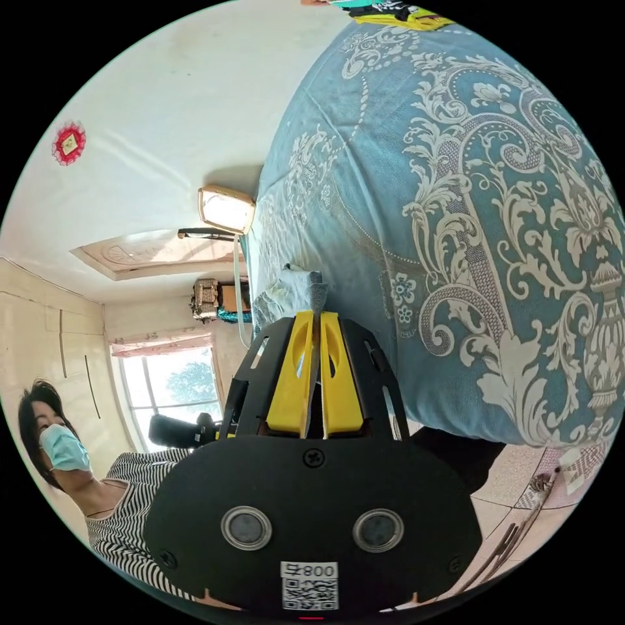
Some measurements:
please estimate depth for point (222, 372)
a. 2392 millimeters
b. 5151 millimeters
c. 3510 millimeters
c
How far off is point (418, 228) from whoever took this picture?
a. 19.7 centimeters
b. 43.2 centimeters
a
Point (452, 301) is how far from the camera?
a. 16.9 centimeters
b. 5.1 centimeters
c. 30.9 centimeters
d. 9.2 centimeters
a
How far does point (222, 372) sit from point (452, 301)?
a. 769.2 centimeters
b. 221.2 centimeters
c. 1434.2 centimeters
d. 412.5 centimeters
d
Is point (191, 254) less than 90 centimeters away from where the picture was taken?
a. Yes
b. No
b
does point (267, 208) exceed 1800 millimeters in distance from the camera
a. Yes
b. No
b
